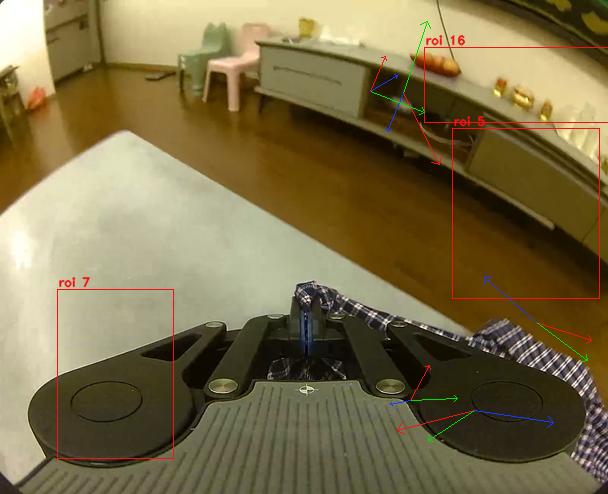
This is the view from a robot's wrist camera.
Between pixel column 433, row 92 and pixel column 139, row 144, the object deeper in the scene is pixel column 433, row 92.
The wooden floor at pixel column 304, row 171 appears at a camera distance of 114.0 cm.
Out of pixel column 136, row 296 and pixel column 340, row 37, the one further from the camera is pixel column 340, row 37.
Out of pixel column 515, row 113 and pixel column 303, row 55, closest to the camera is pixel column 515, row 113.
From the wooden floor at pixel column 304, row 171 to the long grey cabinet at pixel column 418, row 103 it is 61.1 cm.
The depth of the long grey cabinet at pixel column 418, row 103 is 109.4 cm.
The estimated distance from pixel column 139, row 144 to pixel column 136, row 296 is 27.8 cm.
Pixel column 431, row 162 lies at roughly 120.1 cm from the camera.
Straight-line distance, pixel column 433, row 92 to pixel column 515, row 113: 38.6 cm.
